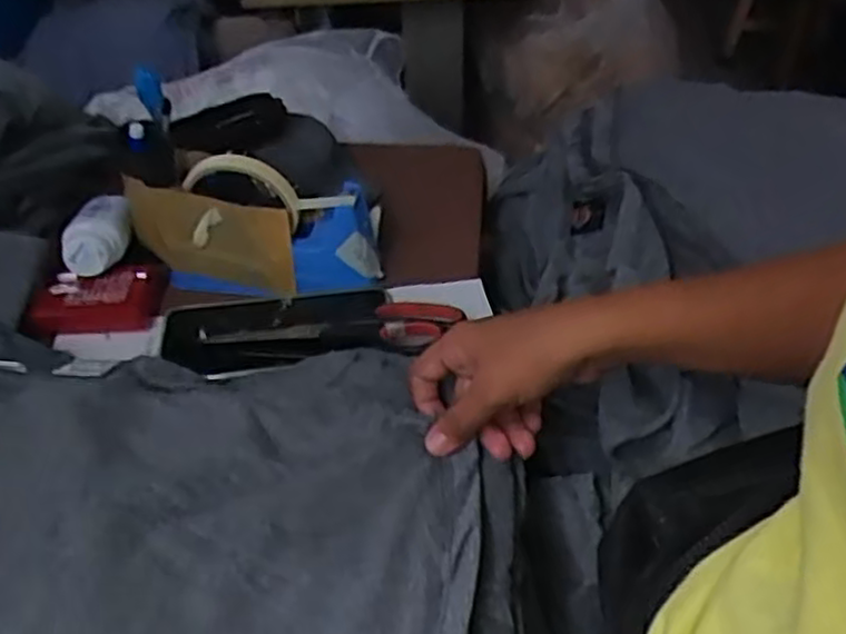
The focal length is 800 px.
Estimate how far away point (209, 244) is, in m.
0.594
